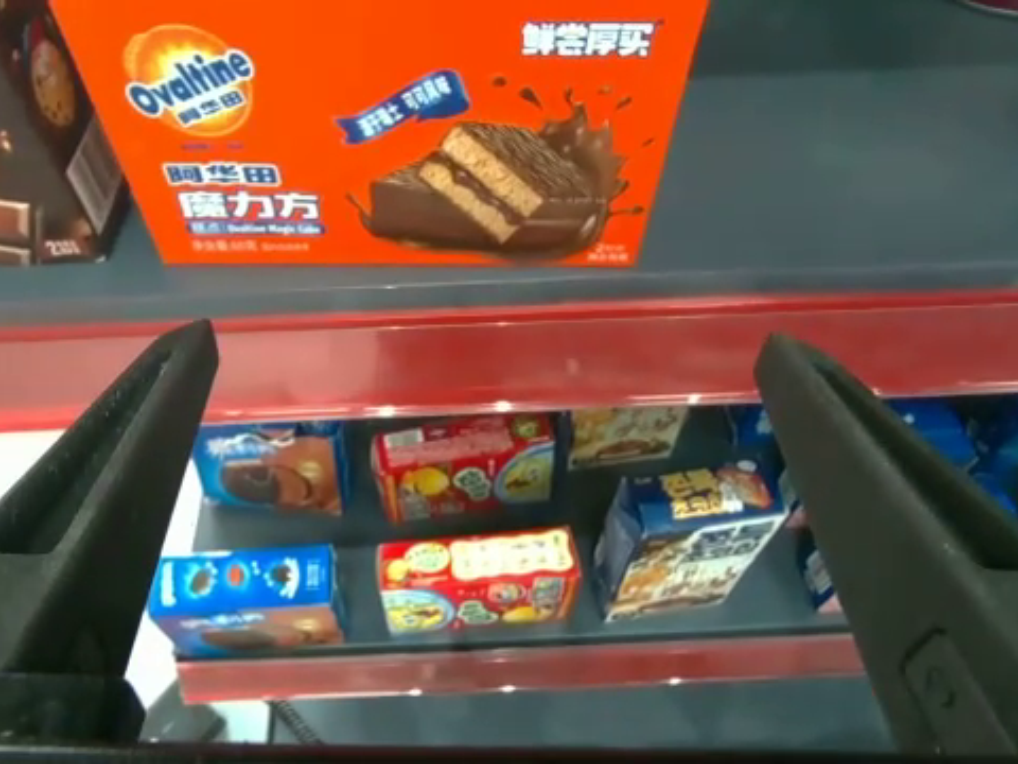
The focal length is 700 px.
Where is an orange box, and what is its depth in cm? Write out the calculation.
Pixel: (357, 134)
Edges: (109, 132), (669, 132)
Size in pixels = 669 - 109 = 560 px
True size ≈ 15.3 cm
Depth = focal length · true size / size in pixels = 700 · 15.3 / 560 = 19.1 cm
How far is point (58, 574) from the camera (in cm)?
7.6
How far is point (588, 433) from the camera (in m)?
0.556
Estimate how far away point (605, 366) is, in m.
0.224
